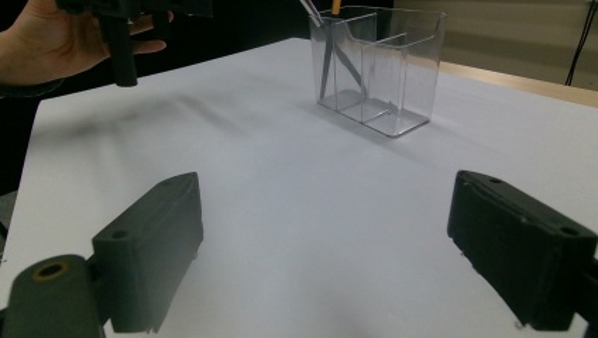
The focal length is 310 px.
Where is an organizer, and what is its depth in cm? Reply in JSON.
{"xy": [377, 45], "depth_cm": 25.5}
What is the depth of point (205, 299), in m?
0.17
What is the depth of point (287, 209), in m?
0.23
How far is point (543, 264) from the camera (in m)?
0.06
